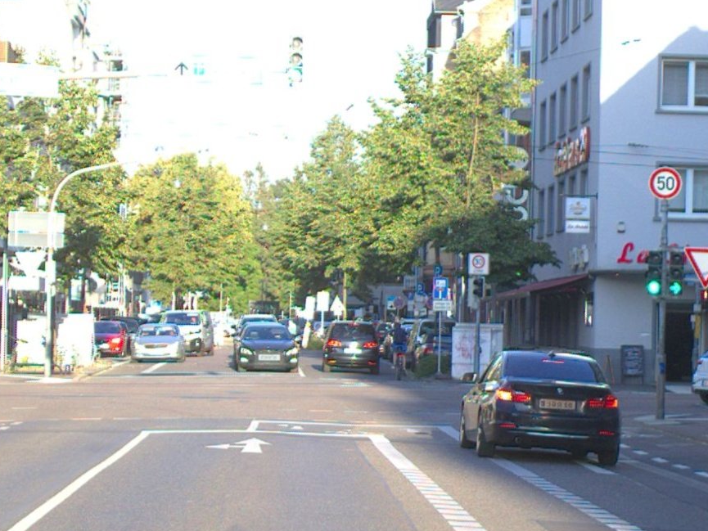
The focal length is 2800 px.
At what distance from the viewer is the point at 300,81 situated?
47988 millimetres

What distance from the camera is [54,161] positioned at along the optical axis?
7859 cm

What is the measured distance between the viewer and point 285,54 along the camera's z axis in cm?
4788

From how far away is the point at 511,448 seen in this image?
35311 millimetres

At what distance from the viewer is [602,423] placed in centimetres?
3461
